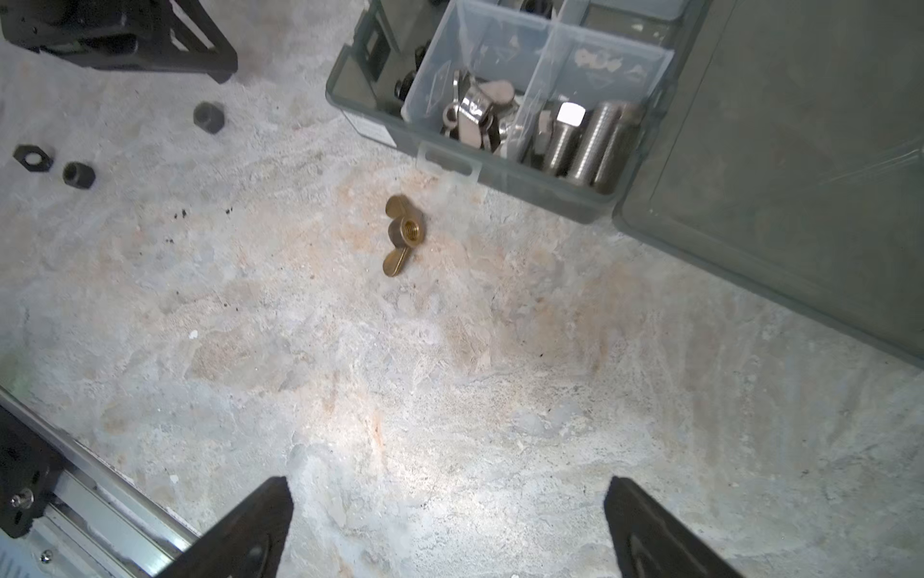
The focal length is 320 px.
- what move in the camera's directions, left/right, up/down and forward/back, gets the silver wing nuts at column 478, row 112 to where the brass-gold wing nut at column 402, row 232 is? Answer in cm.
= 5.2 to the left, 7.1 down, 1.5 forward
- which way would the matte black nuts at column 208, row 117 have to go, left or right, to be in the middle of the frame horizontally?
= right
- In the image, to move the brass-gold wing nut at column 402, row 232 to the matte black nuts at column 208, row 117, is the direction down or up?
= up
